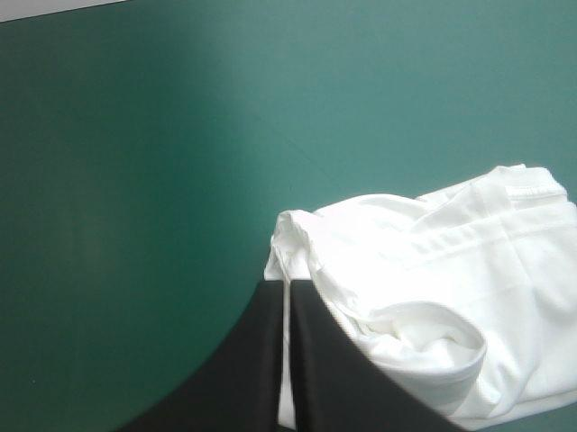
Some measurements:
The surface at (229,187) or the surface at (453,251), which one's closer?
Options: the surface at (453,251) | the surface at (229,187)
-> the surface at (453,251)
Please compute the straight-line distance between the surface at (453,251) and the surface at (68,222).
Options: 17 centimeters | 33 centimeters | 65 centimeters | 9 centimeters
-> 33 centimeters
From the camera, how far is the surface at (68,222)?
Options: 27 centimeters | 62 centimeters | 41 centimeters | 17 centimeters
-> 41 centimeters
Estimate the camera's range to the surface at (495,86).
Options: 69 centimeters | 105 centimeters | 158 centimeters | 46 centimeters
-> 46 centimeters
